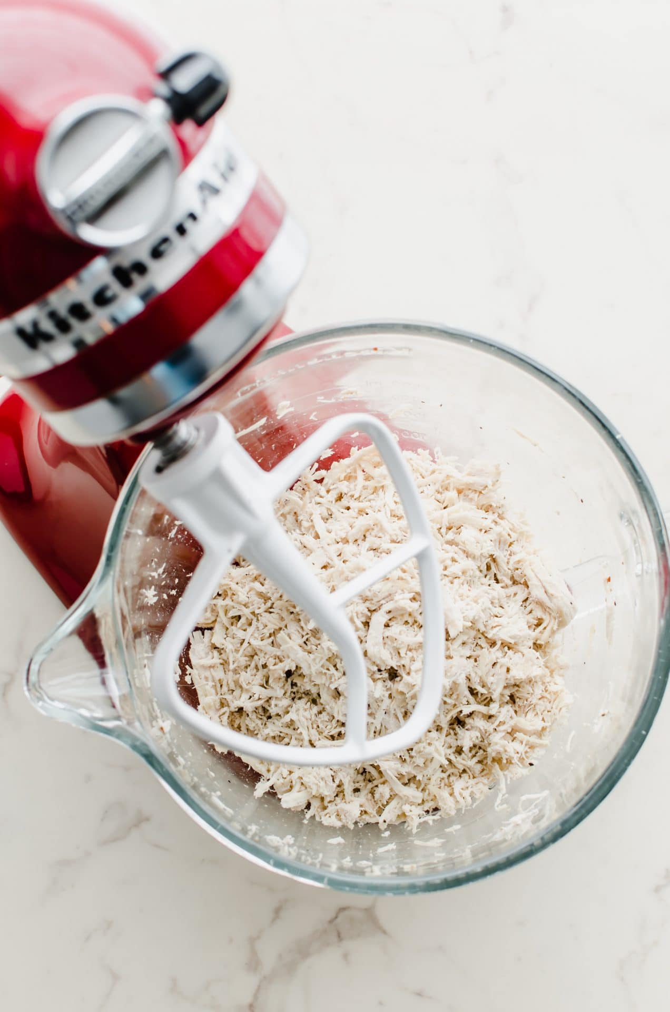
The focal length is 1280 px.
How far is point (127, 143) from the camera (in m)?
0.406
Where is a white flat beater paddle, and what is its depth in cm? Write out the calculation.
Pixel: (261, 541)
Endpoints: (194, 419), (388, 753)
Span in the image = √((388 - 194)² + (753 - 419)²) = 386 px
Real span ≈ 15.7 cm
Depth = focal length · real span / span in the image = 1280 · 15.7 / 386 = 52.1 cm
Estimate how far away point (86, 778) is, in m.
0.757
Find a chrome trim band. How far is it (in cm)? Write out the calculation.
Pixel: (194, 353)
Endpoints: (77, 444), (306, 258)
Span in the image = √((306 - 77)² + (444 - 258)²) = 295 px
Real span ≈ 10.5 cm
Depth = focal length · real span / span in the image = 1280 · 10.5 / 295 = 45.6 cm
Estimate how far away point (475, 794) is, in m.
0.672
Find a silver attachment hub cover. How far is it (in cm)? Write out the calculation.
Pixel: (109, 170)
Endpoints: (87, 243), (131, 99)
Span in the image = √((131 - 87)² + (243 - 99)²) = 151 px
Real span ≈ 4.8 cm
Depth = focal length · real span / span in the image = 1280 · 4.8 / 151 = 40.7 cm
